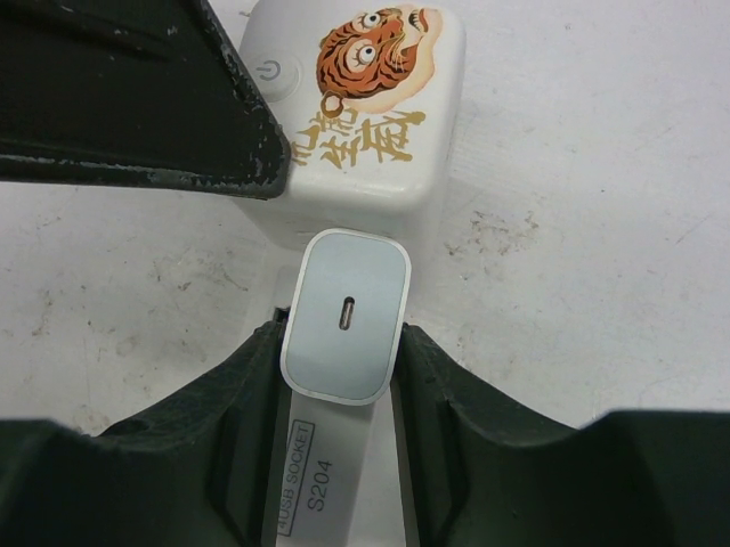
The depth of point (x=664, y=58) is 21.5 cm.
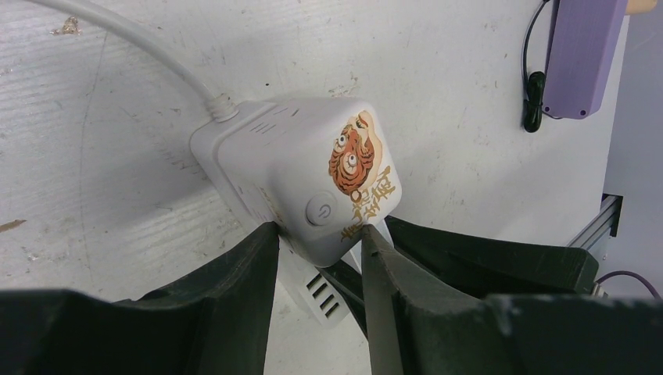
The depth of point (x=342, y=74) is 23.0 cm.
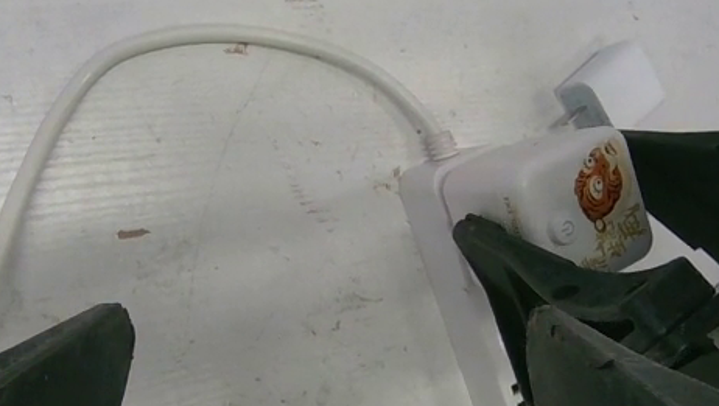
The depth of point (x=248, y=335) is 29.4 cm.
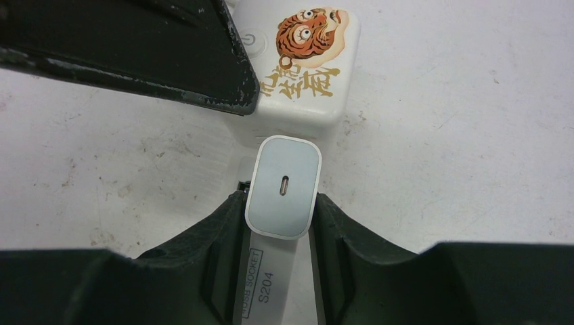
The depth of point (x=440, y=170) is 20.2 cm.
